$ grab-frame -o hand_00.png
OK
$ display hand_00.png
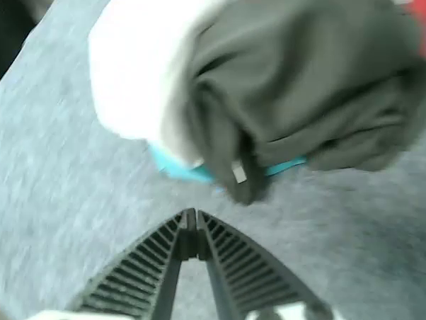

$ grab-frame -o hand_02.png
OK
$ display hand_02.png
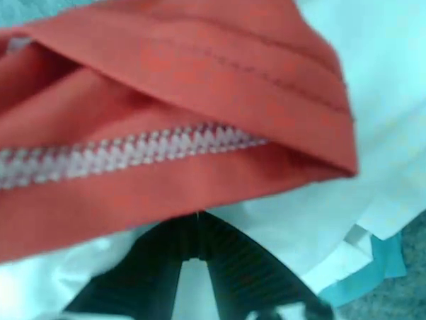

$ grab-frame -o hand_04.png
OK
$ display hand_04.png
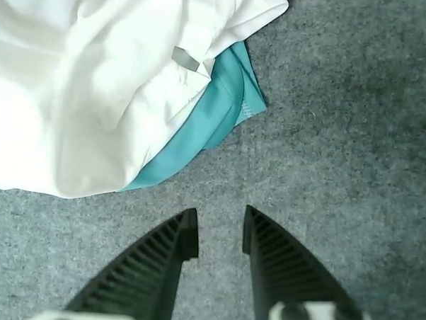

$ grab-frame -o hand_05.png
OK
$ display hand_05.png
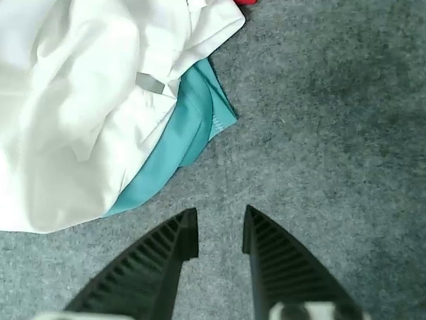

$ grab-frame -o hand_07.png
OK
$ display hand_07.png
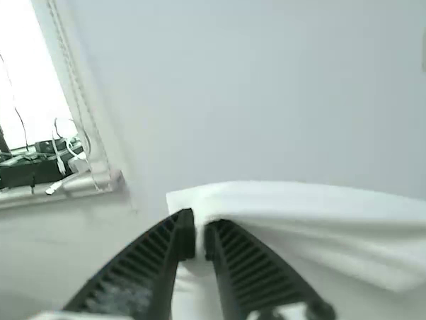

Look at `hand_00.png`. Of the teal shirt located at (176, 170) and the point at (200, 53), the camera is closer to the point at (200, 53).
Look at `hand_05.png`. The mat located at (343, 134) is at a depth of 0.240 m.
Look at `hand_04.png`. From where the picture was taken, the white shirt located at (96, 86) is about 0.197 m away.
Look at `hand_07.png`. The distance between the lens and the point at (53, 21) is 0.554 m.
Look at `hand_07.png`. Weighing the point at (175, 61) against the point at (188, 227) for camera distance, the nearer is the point at (188, 227).
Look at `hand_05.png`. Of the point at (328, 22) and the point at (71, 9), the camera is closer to the point at (71, 9).
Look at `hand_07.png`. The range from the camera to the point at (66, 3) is 0.550 m.
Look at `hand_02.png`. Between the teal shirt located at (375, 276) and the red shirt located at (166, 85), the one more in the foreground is the red shirt.
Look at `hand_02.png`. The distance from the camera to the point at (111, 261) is 0.098 m.
